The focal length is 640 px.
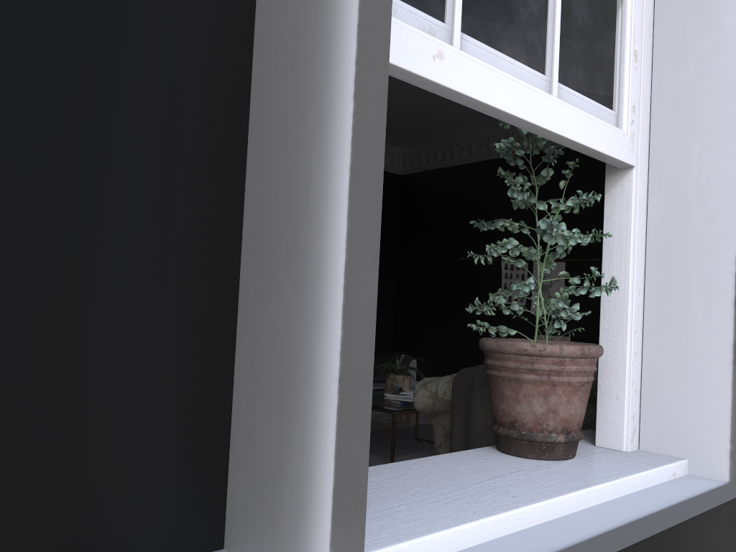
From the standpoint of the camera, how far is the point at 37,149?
86cm

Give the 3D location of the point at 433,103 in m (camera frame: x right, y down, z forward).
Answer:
(0.80, -2.26, 7.80)

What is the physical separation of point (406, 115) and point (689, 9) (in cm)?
640

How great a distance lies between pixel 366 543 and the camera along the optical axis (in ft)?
3.67

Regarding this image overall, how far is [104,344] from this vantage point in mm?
928

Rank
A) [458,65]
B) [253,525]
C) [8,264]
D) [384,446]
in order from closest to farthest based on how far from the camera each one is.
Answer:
[8,264] → [253,525] → [458,65] → [384,446]

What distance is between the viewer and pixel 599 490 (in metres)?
1.61

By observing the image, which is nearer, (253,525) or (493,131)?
(253,525)

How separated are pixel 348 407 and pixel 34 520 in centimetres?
45

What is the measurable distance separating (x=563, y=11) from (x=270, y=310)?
1359mm

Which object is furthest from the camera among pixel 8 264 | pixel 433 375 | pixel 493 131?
pixel 433 375

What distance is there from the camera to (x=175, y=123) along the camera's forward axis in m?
1.00

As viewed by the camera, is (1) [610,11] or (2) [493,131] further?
(2) [493,131]

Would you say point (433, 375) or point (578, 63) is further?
point (433, 375)

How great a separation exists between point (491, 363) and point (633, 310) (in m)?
0.53

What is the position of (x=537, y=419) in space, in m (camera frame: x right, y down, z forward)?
(0.49, 0.38, 1.85)

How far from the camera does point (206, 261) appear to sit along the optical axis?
104cm

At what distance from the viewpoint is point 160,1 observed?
3.22 ft

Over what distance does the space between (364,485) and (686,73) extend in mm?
1874

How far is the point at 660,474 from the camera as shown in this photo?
1.85 metres

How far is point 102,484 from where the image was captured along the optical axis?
926mm

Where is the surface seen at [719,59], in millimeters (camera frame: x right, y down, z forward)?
(1098, -716, 1990)

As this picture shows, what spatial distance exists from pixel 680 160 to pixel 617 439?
0.92 meters
